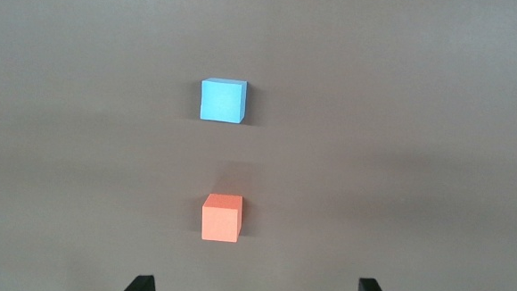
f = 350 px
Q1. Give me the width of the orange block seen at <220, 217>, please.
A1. 6.8 cm

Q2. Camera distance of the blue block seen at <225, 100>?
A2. 52.4 cm

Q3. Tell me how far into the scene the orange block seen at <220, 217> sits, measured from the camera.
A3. 58.3 cm

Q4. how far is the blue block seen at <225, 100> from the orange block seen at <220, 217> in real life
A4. 19.7 cm

